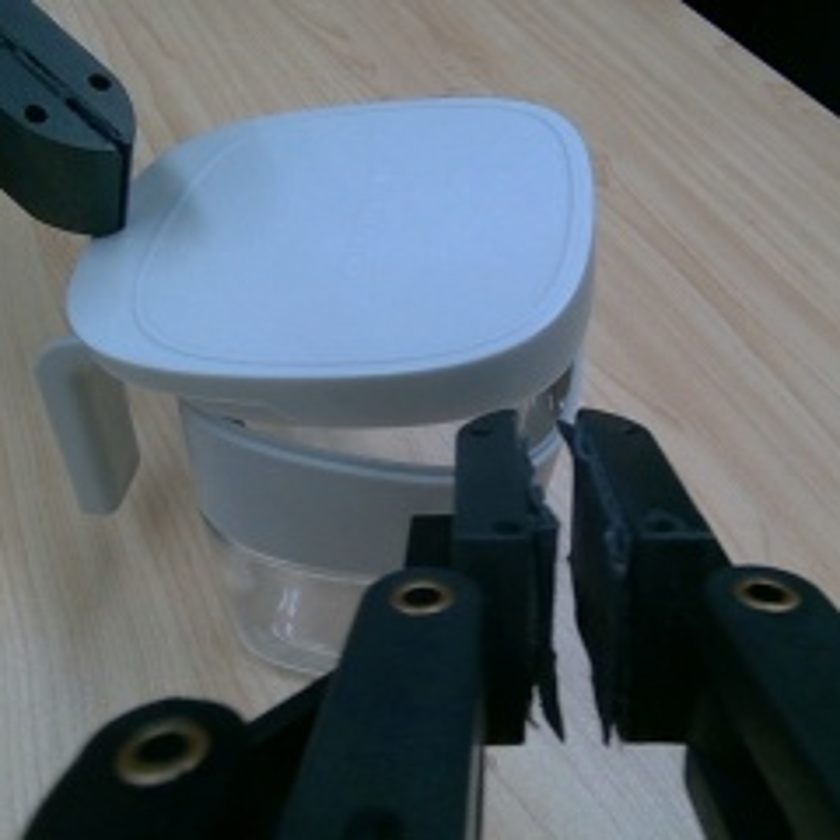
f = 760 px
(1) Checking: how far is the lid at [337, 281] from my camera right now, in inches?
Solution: 5.0 in.
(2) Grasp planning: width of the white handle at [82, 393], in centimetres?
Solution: 1.6 cm.
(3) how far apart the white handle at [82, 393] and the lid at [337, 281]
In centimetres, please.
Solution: 6.8 cm.
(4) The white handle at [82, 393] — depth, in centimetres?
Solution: 15.7 cm.
